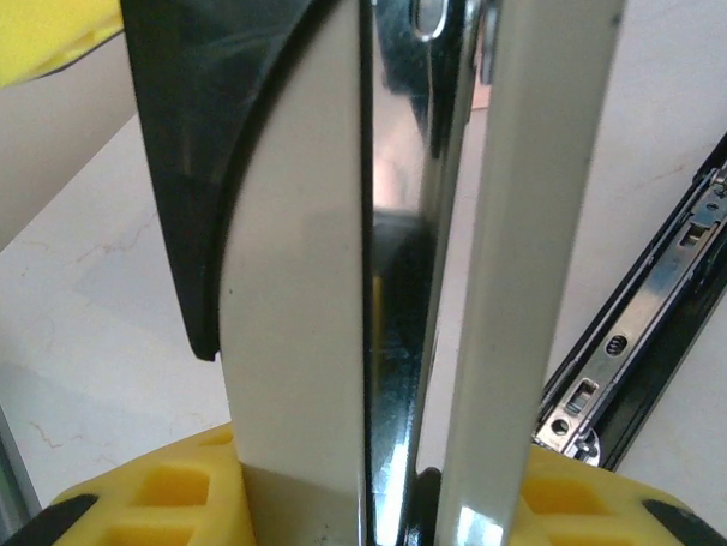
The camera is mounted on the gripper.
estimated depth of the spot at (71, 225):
47.2 centimeters
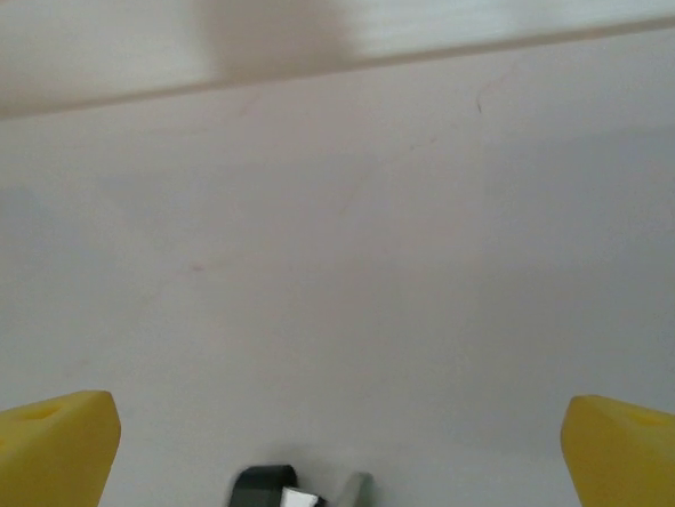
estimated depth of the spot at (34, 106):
53.6 centimeters
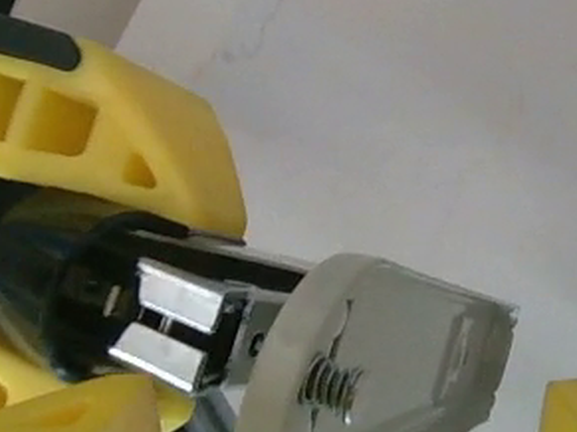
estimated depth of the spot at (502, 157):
31.5 centimeters
